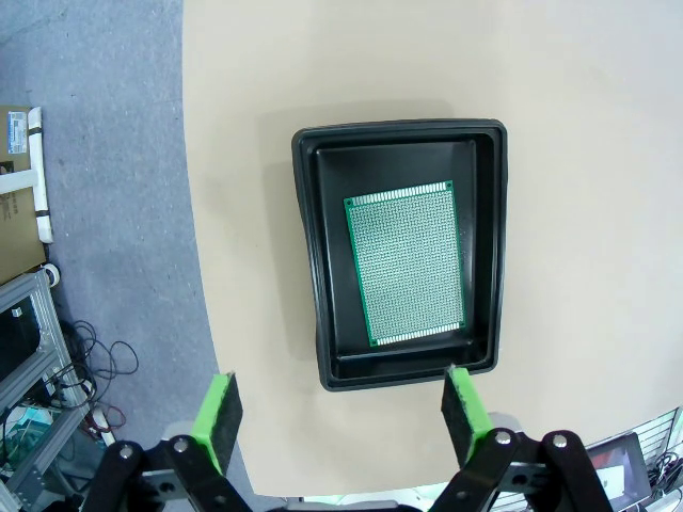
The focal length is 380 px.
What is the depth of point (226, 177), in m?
0.260
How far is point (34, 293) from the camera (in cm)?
103.8
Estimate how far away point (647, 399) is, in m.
0.357
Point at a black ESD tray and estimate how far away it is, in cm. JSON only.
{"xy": [347, 160], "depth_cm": 25.7}
